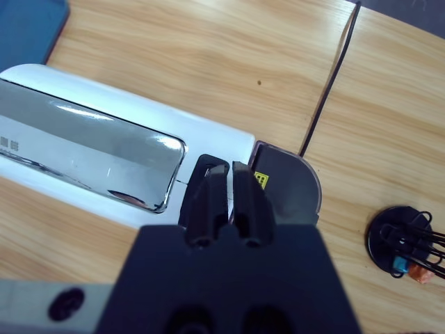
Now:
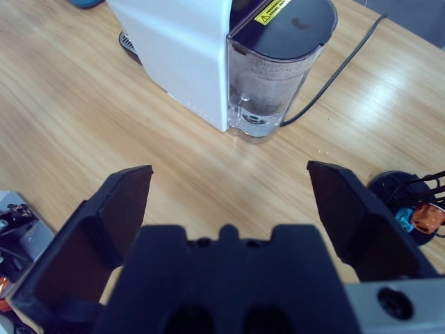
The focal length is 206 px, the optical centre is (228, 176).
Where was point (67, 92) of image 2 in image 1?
[59, 223]
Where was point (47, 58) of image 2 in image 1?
[16, 189]
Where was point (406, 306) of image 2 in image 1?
on the gripper
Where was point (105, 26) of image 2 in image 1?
hidden
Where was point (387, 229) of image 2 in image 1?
on the gripper
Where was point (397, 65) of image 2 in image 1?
[380, 76]
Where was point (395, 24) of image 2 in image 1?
[373, 12]
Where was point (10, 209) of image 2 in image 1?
out of view
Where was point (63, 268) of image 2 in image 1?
on the gripper
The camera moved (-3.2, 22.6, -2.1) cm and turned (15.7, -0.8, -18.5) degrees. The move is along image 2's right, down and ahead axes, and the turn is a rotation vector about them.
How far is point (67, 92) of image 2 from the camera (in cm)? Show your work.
In image 1: (59, 223)
Lens distortion: small
Corrected for the turn = (59, 223) rotated by (-15.7, 0.8, 18.5) degrees = (37, 224)
Disparity in y = 224 − 92 = 132 px
Pixels from centre = 224 − 176 = 48 px
Depth = (focal length × move down − pixels from centre × move ahead) ÷ disparity = (206 × 22.6 − 48 × (-2.1)) ÷ 132 = (4655.6 − (-100.8)) ÷ 132 = 4756.4 ÷ 132 = 36.0 cm
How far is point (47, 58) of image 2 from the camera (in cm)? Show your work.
In image 1: (16, 189)
Lens distortion: too large to triangulate
Depth by eye ≈ 38.2 cm
